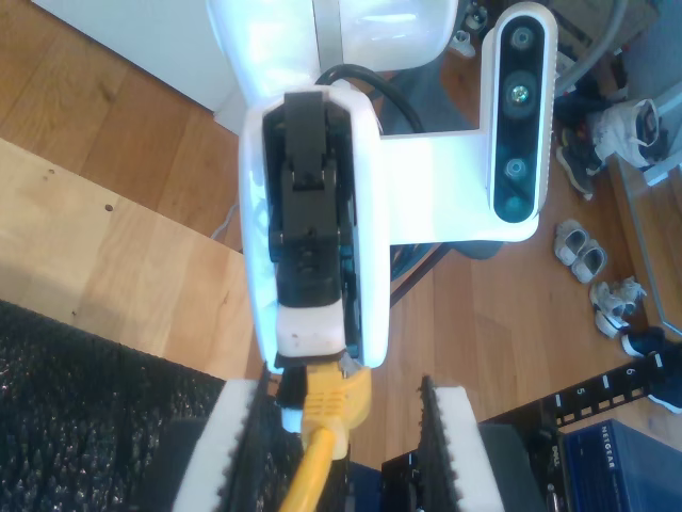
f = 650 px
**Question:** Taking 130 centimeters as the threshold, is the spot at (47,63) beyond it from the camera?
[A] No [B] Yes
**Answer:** B

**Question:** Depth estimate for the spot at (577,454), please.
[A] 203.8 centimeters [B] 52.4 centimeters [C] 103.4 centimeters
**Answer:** B

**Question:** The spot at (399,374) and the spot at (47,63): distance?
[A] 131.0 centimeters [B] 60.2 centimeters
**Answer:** A

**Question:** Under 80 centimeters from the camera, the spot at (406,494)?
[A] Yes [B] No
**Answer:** A

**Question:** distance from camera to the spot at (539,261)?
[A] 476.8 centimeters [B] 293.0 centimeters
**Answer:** B

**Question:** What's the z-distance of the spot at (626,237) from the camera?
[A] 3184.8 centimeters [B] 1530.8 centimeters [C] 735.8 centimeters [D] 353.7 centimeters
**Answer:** D

